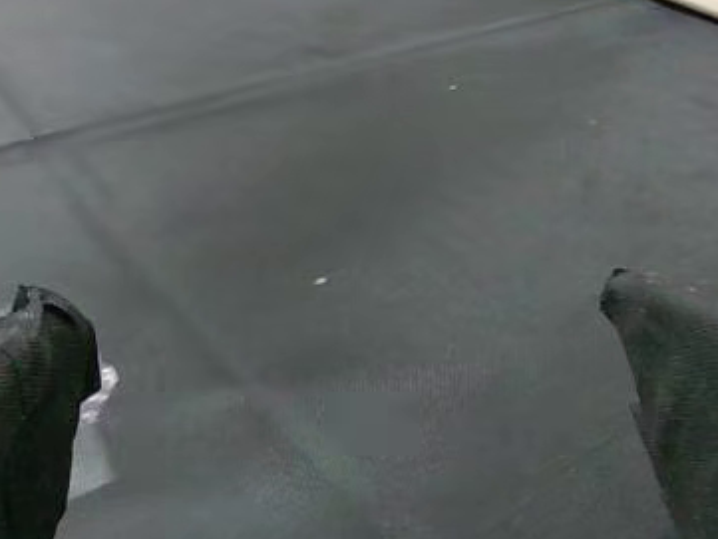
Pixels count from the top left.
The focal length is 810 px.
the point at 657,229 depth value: 245 mm
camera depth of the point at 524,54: 340 mm
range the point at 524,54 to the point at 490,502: 226 mm
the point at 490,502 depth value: 164 mm
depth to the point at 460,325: 205 mm
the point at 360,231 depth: 233 mm
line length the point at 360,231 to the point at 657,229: 87 mm
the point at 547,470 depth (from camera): 173 mm
